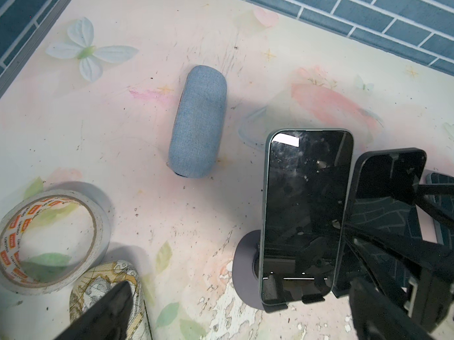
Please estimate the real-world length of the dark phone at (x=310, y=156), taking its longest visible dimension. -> That's around 142 mm.
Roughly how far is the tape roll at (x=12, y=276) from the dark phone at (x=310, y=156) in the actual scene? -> Roughly 283 mm in a straight line.
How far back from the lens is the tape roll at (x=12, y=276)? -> 202 mm or so.
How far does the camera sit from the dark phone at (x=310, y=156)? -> 168 mm.
